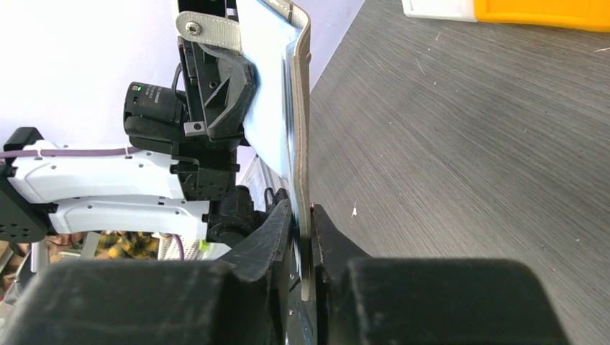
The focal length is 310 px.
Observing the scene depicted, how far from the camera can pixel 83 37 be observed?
1.815 feet

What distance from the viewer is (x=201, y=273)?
0.115 ft

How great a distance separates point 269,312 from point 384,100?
408 millimetres

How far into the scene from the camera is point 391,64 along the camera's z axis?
1.461ft

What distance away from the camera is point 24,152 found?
345 mm

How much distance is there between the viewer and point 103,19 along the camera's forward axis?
0.544m

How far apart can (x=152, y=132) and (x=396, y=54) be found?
33.9 centimetres

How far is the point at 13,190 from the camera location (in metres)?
0.344

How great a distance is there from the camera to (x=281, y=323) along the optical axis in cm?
9.6

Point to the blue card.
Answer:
(270, 108)

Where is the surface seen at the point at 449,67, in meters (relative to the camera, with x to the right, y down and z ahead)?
(0.163, -0.122, 0.355)

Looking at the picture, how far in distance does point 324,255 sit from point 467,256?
0.785 feet

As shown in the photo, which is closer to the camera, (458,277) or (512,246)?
(458,277)

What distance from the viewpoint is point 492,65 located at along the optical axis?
1.010 ft

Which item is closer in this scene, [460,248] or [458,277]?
[458,277]

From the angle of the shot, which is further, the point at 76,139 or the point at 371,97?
the point at 76,139

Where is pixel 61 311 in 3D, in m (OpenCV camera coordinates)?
(-0.025, 0.014, 0.031)

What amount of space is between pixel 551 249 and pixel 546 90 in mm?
132
